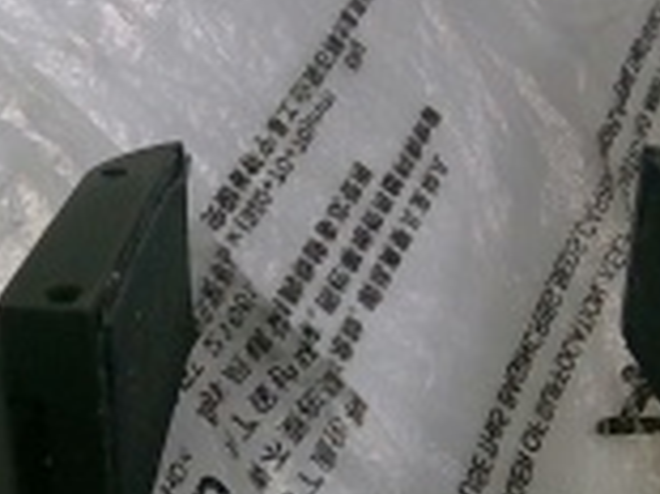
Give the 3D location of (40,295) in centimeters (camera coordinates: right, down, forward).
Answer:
(-2.2, 0.4, 7.0)

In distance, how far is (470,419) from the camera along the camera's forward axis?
13.6cm

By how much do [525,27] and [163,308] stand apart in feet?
0.342

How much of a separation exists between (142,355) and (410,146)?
7.7cm

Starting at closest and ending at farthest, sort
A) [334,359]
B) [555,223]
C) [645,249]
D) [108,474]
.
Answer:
[108,474], [645,249], [334,359], [555,223]

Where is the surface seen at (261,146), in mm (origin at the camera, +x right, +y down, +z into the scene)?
(-10, -15, 134)

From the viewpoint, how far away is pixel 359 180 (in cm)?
14.0

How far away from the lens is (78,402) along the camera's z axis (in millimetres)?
71

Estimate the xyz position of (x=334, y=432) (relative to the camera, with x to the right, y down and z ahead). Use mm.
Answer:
(1, 24, 122)

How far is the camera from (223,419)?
116 millimetres

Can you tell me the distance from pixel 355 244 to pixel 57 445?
0.232 feet

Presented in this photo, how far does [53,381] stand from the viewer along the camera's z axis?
0.230ft

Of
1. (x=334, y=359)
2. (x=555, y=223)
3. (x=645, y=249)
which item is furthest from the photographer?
(x=555, y=223)

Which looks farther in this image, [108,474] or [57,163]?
[57,163]

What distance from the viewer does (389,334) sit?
134mm

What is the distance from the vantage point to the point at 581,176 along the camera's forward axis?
0.160 meters

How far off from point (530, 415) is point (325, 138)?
0.052m

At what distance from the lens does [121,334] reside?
7.2cm

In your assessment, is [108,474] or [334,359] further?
[334,359]

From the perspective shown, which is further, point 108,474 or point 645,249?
point 645,249

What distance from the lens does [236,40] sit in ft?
0.452

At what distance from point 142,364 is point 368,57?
0.269 ft

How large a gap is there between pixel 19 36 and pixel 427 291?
0.069m
